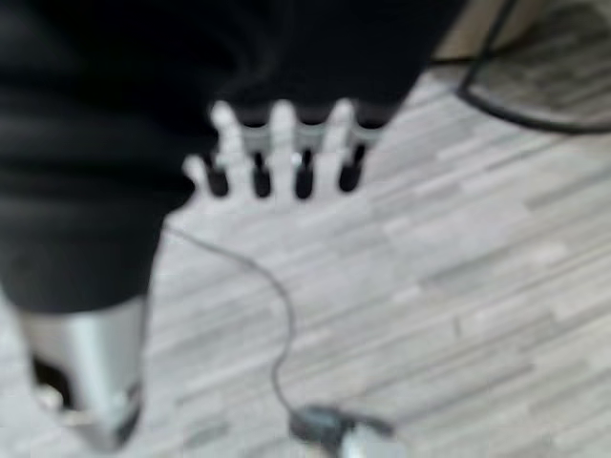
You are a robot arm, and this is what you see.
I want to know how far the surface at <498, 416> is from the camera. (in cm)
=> 56.1
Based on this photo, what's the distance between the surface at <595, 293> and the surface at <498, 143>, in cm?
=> 38.9
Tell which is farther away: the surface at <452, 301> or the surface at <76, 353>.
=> surface at <452, 301>
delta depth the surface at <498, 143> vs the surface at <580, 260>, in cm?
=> 10.9
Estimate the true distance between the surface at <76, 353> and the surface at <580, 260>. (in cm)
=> 86.9
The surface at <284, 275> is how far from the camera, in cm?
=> 69.6
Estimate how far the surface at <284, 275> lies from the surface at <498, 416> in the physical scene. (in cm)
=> 49.1
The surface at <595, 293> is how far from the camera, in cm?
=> 61.2
